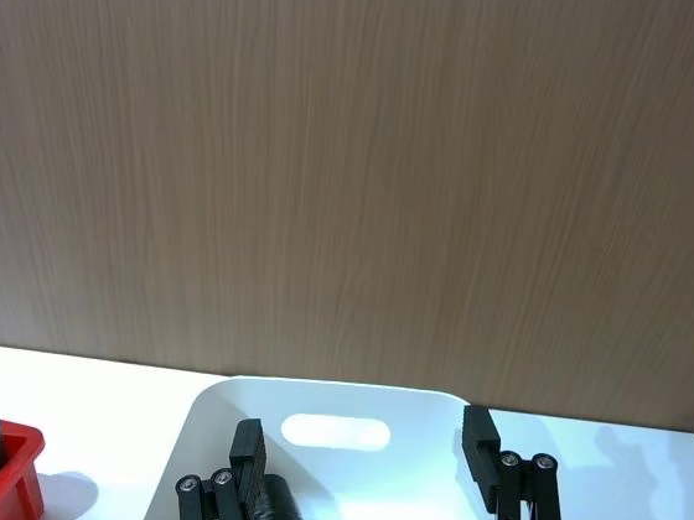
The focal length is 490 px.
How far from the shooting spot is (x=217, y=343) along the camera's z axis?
0.487m

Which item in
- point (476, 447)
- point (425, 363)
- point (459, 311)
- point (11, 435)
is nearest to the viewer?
point (476, 447)

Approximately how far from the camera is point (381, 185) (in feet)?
1.315

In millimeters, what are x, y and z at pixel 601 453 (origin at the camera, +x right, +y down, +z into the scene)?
(238, 181, 444)

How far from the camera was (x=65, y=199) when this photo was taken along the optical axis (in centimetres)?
43.4

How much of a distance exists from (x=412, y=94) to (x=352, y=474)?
28.5cm

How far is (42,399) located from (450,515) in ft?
1.246

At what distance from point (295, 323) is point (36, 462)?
241 millimetres

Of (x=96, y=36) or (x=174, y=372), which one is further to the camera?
(x=174, y=372)

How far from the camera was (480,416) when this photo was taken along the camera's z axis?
14.7 cm

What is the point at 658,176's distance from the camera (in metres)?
0.376

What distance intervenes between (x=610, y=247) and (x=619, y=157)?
0.247 ft

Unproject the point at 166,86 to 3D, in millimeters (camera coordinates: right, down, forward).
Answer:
(-140, -135, 384)

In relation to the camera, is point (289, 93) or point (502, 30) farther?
point (289, 93)

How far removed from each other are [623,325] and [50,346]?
568 millimetres

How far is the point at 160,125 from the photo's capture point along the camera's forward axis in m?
0.397

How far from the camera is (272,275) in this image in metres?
0.447

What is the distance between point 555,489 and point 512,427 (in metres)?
0.374

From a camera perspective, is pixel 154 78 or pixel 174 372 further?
pixel 174 372

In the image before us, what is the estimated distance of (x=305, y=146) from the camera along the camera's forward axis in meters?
0.393

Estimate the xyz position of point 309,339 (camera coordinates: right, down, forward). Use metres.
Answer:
(-0.037, 0.078, 0.474)

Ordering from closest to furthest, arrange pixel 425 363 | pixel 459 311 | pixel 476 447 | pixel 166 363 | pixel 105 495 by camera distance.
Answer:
pixel 476 447 → pixel 105 495 → pixel 459 311 → pixel 425 363 → pixel 166 363

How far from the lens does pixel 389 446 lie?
1.113 feet
